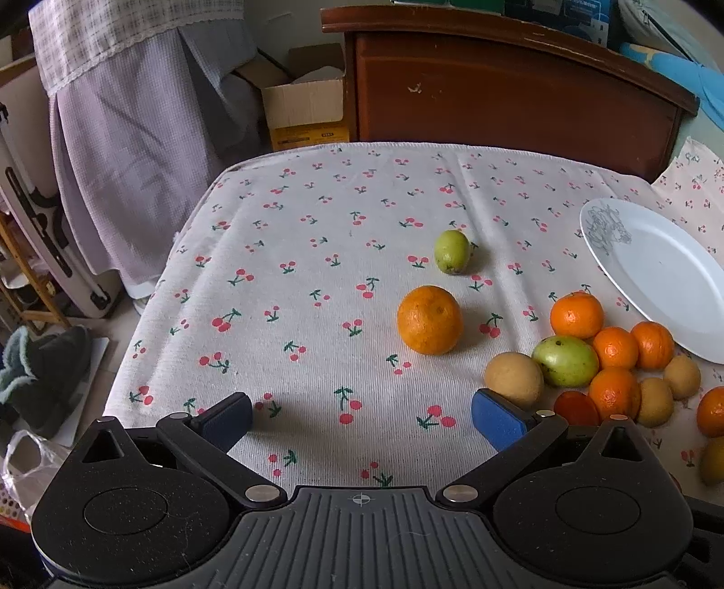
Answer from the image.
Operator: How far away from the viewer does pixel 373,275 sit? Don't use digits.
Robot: Two hundred sixteen millimetres
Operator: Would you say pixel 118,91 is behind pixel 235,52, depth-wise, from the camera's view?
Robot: No
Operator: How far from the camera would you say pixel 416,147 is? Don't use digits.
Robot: Three hundred forty-six millimetres
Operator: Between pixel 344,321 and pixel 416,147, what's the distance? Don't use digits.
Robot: Two hundred fifty-six millimetres
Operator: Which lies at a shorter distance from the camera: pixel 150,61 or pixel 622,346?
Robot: Pixel 622,346
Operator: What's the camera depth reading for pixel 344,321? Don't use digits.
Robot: One hundred ninety-one millimetres
